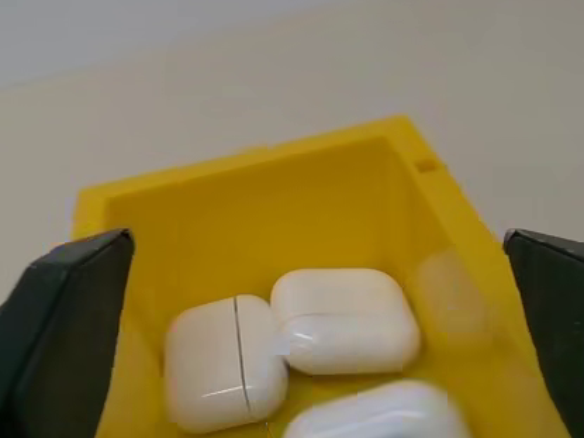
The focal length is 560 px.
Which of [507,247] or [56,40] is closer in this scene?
[507,247]

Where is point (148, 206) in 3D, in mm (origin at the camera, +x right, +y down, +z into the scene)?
(-50, -4, 192)

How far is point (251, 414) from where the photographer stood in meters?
0.182

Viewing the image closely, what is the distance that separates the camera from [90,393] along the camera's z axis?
3.01 inches

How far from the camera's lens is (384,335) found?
0.187 meters

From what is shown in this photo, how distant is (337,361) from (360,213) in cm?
5.6

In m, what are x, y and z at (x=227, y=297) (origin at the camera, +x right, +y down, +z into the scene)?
(-0.026, 0.031, 0.218)

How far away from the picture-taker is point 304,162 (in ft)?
0.639

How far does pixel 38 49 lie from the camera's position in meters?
0.444

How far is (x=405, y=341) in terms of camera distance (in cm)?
18.8

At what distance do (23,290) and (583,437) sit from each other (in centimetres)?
8.0

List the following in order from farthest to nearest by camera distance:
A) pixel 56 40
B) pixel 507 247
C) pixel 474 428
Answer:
pixel 56 40, pixel 474 428, pixel 507 247

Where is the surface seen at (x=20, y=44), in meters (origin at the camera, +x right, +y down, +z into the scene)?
(-0.221, -0.142, 0.439)

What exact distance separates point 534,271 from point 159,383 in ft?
0.468

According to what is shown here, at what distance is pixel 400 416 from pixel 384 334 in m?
0.031

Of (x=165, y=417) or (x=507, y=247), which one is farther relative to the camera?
(x=165, y=417)

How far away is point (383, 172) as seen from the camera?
202mm

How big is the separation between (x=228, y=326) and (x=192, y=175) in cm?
5.6

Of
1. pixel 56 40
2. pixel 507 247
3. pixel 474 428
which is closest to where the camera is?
pixel 507 247

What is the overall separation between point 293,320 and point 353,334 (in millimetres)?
22

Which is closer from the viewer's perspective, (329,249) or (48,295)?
(48,295)

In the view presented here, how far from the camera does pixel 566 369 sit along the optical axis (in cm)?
8.4

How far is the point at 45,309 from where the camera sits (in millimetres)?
65
